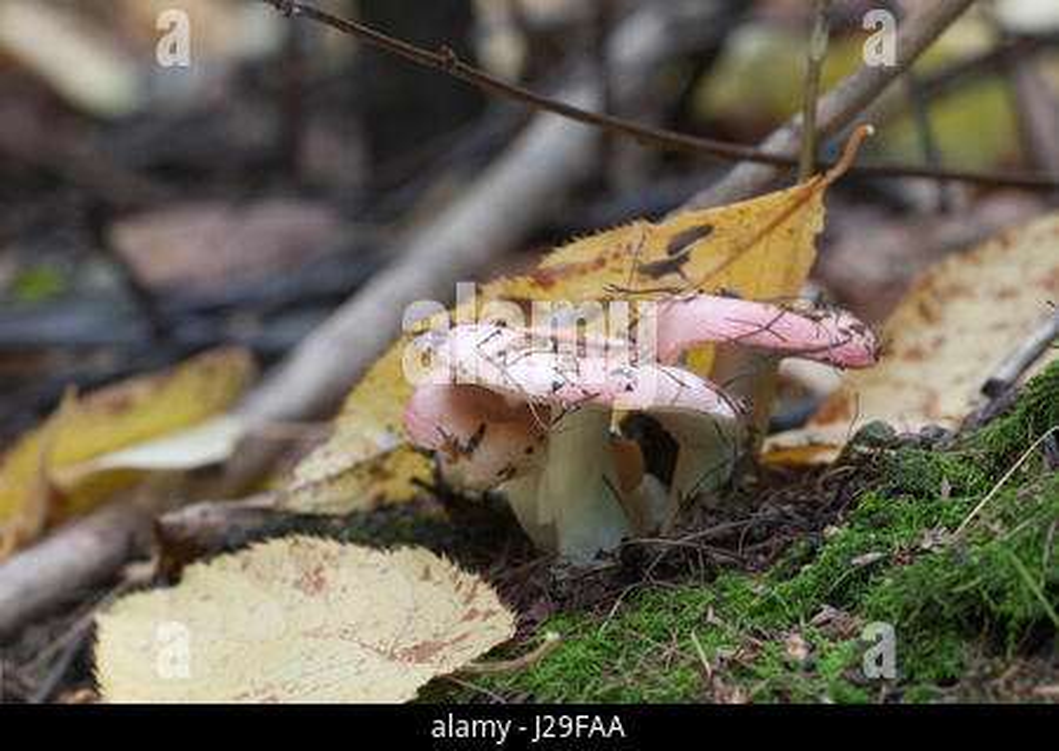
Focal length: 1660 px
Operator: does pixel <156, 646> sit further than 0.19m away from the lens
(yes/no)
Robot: Yes.
